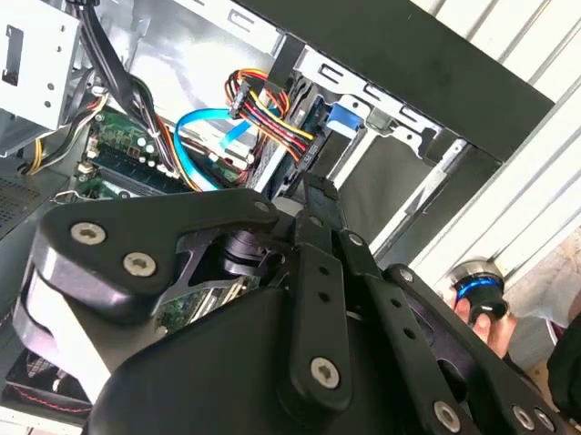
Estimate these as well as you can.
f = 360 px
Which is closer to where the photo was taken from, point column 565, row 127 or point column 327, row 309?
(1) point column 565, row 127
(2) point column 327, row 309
(2)
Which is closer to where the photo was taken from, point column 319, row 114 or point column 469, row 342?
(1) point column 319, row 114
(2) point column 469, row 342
(2)
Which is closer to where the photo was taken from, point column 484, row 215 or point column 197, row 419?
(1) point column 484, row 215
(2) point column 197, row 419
(2)
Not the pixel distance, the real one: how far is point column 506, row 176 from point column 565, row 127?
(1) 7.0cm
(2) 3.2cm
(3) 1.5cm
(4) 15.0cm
(1)
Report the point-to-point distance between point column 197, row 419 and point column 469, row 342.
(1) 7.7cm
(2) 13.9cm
(1)
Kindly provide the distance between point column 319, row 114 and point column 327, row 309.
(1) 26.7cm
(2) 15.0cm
(2)
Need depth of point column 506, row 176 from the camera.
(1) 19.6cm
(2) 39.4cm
(2)
